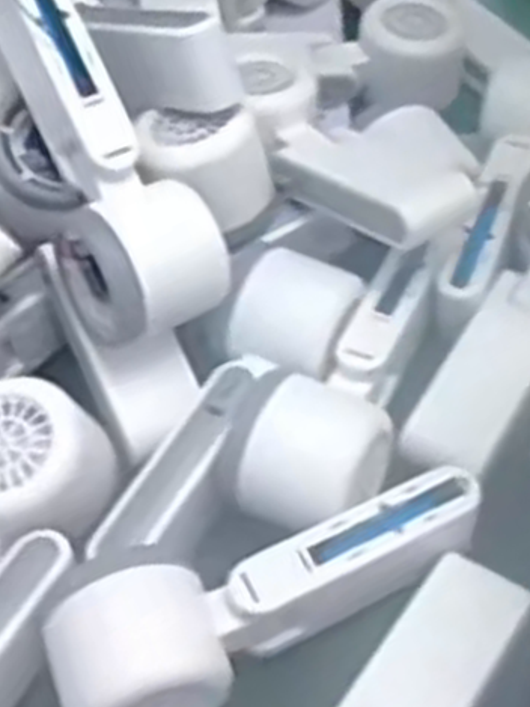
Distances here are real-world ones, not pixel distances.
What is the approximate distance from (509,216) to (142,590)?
23.5 centimetres

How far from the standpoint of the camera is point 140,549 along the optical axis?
1.480 feet

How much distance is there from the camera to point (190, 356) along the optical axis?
52.2cm

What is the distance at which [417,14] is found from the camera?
0.618m

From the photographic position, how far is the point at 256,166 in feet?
1.722

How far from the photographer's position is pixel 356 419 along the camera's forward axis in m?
0.477

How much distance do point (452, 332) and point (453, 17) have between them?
0.189m

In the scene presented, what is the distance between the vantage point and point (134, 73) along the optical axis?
51.8 cm

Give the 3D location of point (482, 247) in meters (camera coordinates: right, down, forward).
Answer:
(0.098, -0.047, 0.522)

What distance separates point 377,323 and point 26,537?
164mm

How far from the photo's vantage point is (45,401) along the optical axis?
18.70 inches

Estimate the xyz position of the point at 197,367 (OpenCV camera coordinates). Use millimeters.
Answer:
(-29, 5, 522)

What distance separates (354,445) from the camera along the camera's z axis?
1.549 ft

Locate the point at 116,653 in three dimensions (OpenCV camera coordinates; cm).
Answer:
(-5.0, 10.3, 42.7)

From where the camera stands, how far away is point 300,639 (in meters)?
0.459

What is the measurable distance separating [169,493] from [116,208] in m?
0.120

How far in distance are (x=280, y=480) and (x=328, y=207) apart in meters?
0.126
